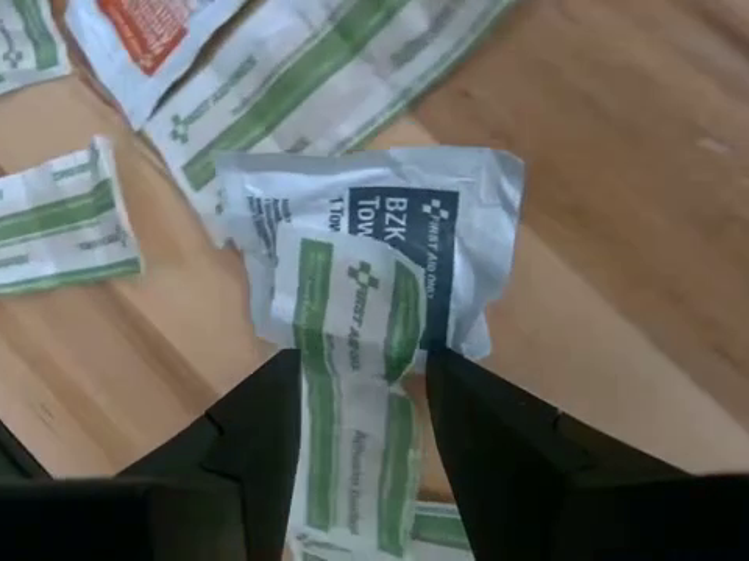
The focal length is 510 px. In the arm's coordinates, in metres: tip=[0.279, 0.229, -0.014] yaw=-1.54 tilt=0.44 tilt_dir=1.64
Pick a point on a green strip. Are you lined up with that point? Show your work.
Green strip: pixel (53, 215)
Spot straight below the gripper: (373, 365)
Offset right in the image ~ -0.076 m
Offset up in the image ~ 0.027 m
Image right, in the arm's axes = (cos(yaw), sin(yaw)) = (cos(-1.54), sin(-1.54)) = (0.031, -1.000)
Image up, in the arm's axes = (-sin(yaw), cos(yaw)) = (1.000, 0.031)
Move = offset right * image right + offset up * image up = -0.076 * (0.031, -1.000) + 0.027 * (1.000, 0.031) = (0.025, 0.077) m
Target = tip + move = (0.279, 0.229) + (0.025, 0.077) = (0.304, 0.306) m
Distance to move = sqrt(0.025**2 + 0.077**2) = 0.081 m
Lined up (within 0.02 m)? 0.081 >= 0.02, so no
